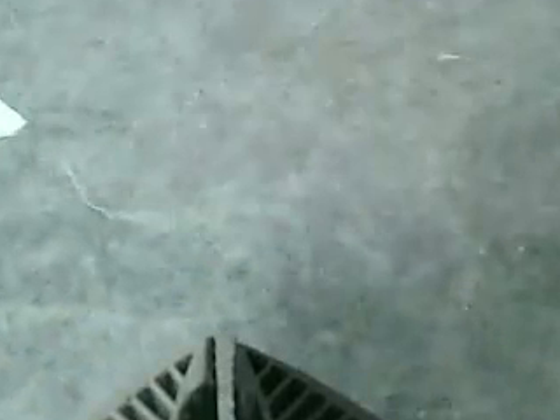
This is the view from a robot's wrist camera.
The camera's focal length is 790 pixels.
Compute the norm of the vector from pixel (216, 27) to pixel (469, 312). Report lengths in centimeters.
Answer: About 7.4 centimeters.
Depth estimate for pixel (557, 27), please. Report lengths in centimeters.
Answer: About 15.1 centimeters.
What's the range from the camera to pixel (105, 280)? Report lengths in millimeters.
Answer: About 154 millimeters.
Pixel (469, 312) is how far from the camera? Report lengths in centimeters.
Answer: About 14.5 centimeters.
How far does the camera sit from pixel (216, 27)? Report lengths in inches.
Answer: About 6.2 inches.
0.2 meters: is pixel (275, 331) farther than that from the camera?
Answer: No.
